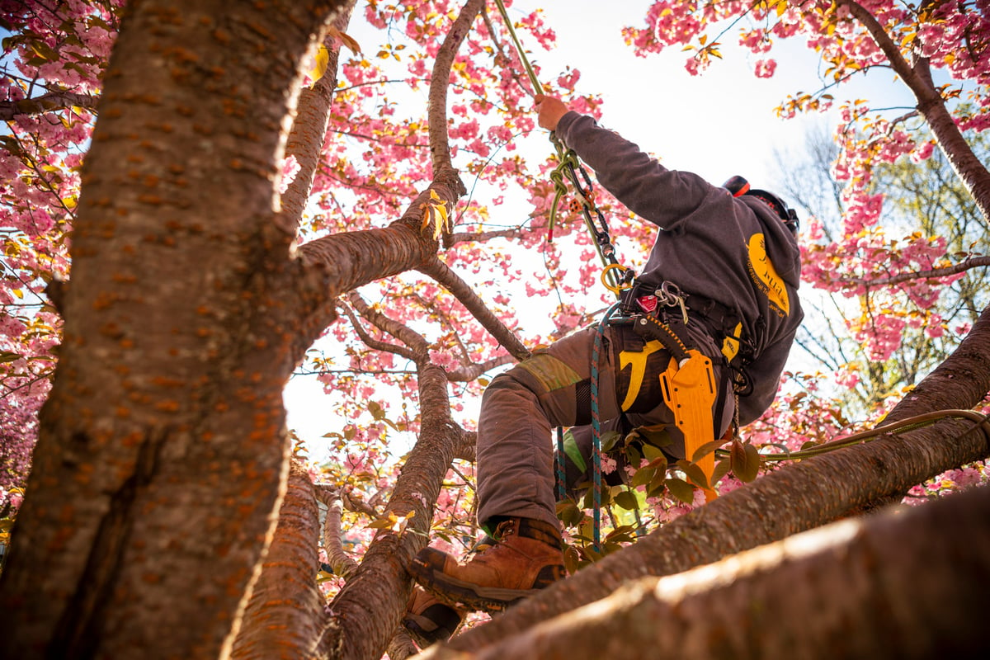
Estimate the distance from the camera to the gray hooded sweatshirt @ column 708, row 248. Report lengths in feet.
4.7 ft.
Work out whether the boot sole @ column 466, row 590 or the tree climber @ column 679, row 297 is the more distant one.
The tree climber is further.
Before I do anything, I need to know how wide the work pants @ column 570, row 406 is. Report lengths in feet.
It's about 1.3 ft across.
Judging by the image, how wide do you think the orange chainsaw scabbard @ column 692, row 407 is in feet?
0.3 ft wide.
